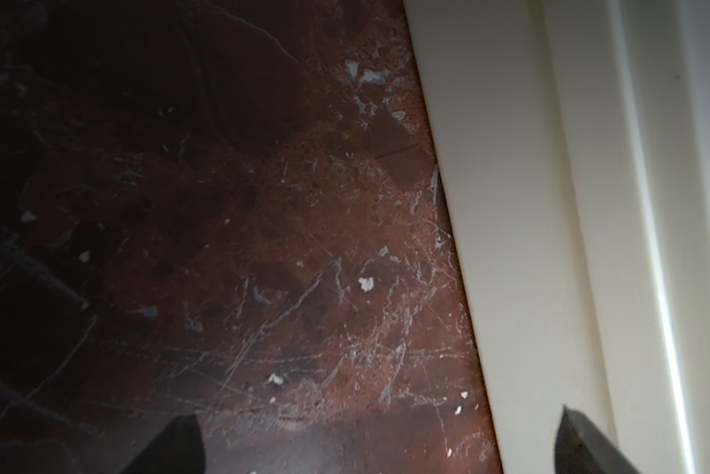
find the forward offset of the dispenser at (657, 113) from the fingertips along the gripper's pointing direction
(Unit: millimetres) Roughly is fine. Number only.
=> 50
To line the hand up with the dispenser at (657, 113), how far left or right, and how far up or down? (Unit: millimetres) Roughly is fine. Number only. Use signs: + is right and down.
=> [70, -45]
